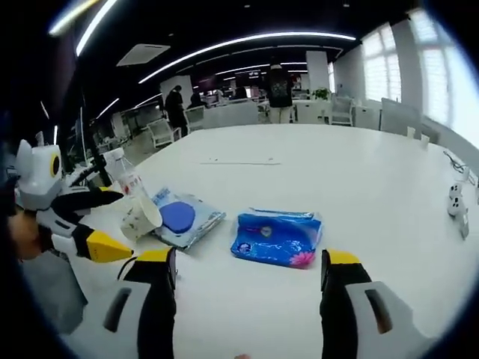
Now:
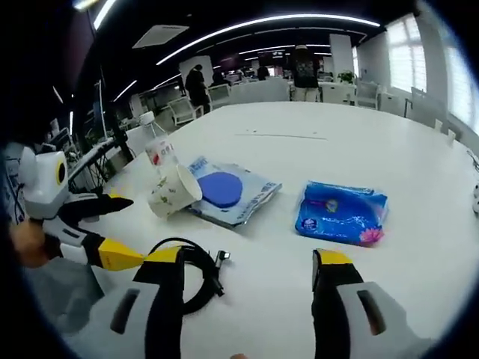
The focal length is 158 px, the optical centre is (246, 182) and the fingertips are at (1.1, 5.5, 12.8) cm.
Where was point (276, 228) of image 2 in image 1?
[218, 251]
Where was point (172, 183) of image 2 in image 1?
[137, 213]
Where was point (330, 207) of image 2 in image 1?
[264, 233]
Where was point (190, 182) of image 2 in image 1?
[152, 212]
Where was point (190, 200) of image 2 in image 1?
[151, 227]
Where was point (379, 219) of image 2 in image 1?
[314, 242]
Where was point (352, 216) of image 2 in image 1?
[286, 240]
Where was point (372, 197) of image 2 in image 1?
[305, 222]
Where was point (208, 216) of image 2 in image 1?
[165, 240]
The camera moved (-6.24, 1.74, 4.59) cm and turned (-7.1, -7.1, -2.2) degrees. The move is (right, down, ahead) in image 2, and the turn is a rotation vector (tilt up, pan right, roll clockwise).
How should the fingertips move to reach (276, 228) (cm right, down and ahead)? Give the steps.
Same point in image 1: (218, 251)
Lens distortion: too large to triangulate
Estimated depth ≈ 21.1 cm
Right of the camera ≈ 4.2 cm
Down from the camera ≈ 6.4 cm
From the fingertips = (right, down, depth) - fingertips = (4.2, 6.4, 21.1) - (1.1, 5.5, 12.8) = (3.1, 0.9, 8.3) cm
Would closing now pinch that exact spot? no
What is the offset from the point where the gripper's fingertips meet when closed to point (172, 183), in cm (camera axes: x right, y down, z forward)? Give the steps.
Same point in image 1: (137, 213)
Lens distortion: too large to triangulate
Estimated depth ≈ 22.6 cm
Right of the camera ≈ -11.5 cm
Down from the camera ≈ 0.2 cm
From the fingertips = (right, down, depth) - fingertips = (-11.5, 0.2, 22.6) - (1.1, 5.5, 12.8) = (-12.6, -5.3, 9.8) cm
Would closing now pinch that exact spot? no
